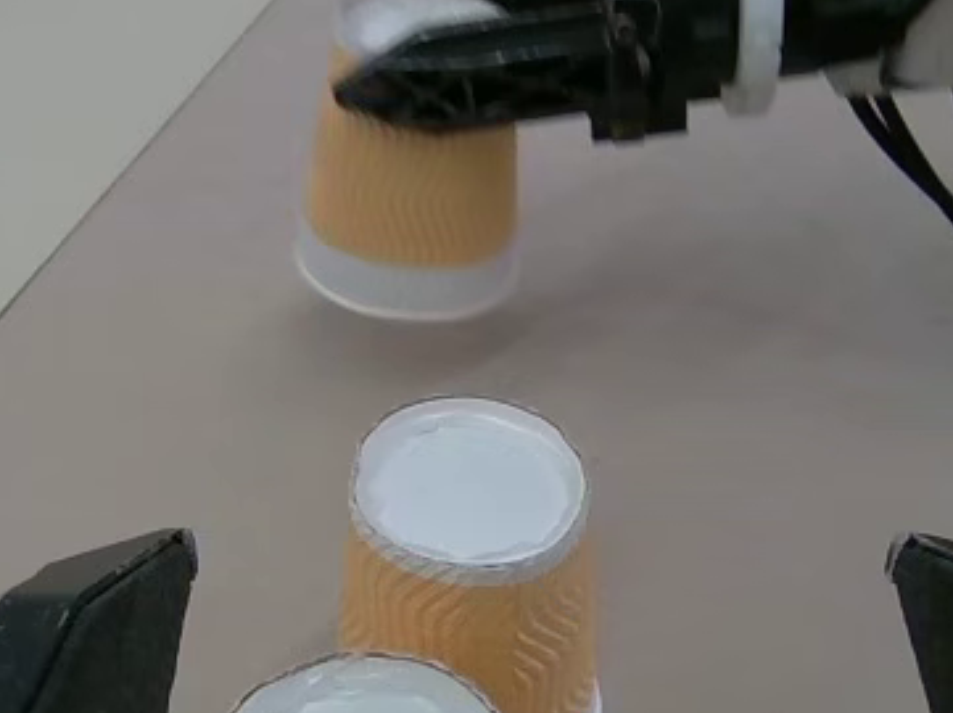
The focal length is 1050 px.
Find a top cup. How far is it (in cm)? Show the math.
Location: (410, 215)
Endpoints: (315, 153), (516, 153)
Apparent size = 516 - 315 = 201 px
Real size ~ 6.4 cm
Distance = focal length * real size / apparent size = 1050 * 6.4 / 201 = 33.4 cm
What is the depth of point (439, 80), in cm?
29.0
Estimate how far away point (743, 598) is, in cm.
30.1
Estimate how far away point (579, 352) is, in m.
0.378
